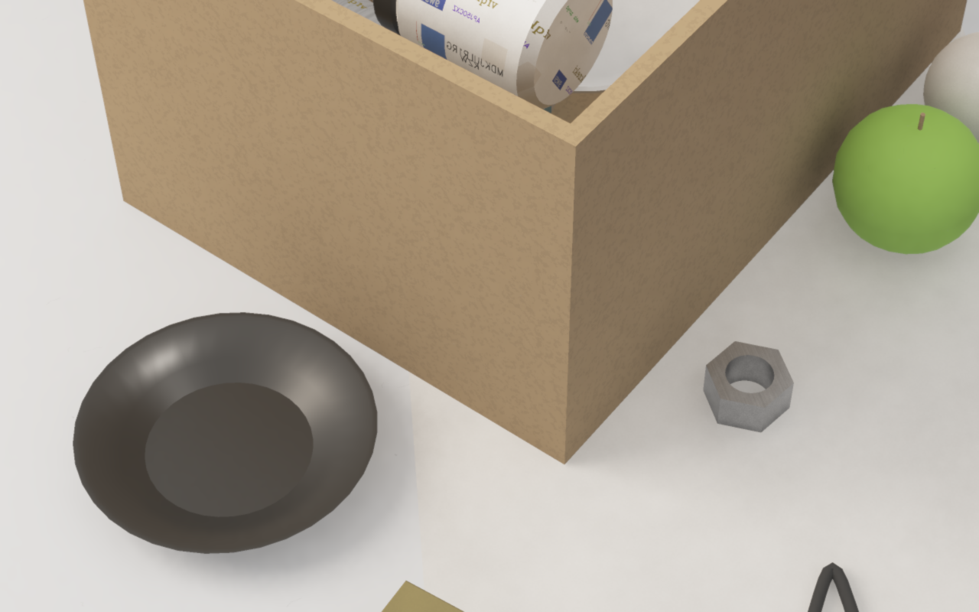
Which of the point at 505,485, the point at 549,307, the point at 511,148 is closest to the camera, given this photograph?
the point at 511,148

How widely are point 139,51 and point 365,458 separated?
0.23 m

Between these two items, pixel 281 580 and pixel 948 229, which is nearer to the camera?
pixel 281 580

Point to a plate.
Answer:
(225, 432)

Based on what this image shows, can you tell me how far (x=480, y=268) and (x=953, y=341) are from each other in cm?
27.1

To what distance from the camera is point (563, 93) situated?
1022 millimetres

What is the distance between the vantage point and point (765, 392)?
40.58 inches

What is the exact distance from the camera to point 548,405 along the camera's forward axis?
1002 millimetres

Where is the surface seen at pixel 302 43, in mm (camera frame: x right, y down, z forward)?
(-84, -118, 941)

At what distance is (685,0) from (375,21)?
0.17m

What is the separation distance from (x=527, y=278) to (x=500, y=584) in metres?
0.15

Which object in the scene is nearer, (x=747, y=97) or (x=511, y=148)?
(x=511, y=148)

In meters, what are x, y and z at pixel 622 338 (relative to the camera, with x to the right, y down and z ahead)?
(0.065, 0.016, 1.012)

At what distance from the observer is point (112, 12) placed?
1029 millimetres

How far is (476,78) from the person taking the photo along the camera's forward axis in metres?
0.89

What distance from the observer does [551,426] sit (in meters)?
1.01

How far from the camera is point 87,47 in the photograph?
48.49 inches

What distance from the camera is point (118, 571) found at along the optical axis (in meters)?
0.99
